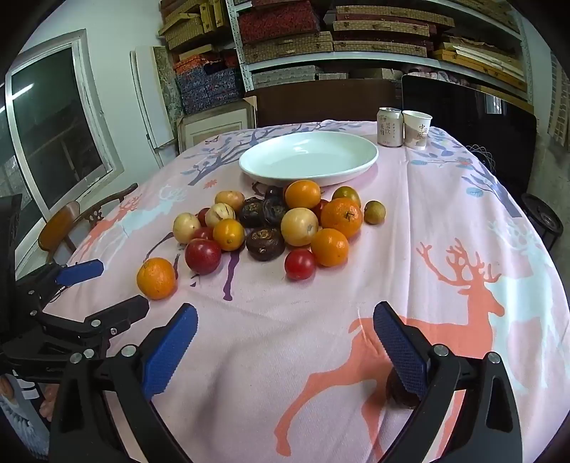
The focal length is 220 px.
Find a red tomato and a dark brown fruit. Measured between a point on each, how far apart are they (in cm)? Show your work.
Red tomato: at (299, 263), depth: about 19.7 cm
Dark brown fruit: at (264, 243), depth: about 22.8 cm
Difference in the image plane: about 3.9 cm
Depth difference = 22.8 - 19.7 = 3.1 cm
Total distance = sqrt(difference in the image plane^2 + depth difference^2) = sqrt(3.9^2 + 3.1^2) = 5.0 cm
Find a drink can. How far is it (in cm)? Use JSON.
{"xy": [390, 121], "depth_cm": 39.5}
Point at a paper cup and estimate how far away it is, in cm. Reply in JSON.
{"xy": [416, 123], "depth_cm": 36.5}
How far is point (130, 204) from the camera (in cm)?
41.1
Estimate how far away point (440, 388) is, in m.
0.04
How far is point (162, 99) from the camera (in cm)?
116.5
